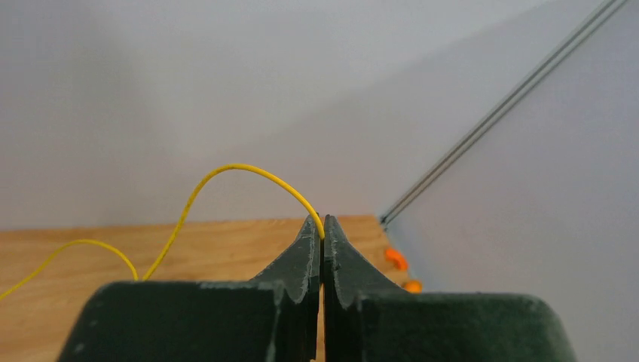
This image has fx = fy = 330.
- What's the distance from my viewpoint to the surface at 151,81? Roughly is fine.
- About 0.45m.
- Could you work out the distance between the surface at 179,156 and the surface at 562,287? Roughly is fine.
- About 0.91m.
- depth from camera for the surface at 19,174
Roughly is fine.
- About 0.48m.
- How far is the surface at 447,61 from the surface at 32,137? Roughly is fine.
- About 0.72m.
